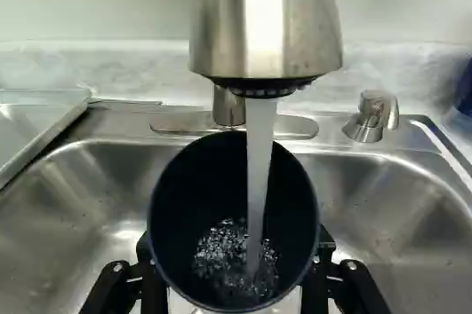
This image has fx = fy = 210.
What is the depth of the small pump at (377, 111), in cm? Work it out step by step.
Actual size: about 6.9 cm
Opposite edges: (362, 142), (388, 92)
Apparent size = sqrt((388 - 362)^2 + (142 - 92)^2) = 56 px
Distance from the camera = focal length * actual size / apparent size = 210 * 6.9 / 56 = 25.9 cm
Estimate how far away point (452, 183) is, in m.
0.240
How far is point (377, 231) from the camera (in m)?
0.327
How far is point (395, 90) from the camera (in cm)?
33.9
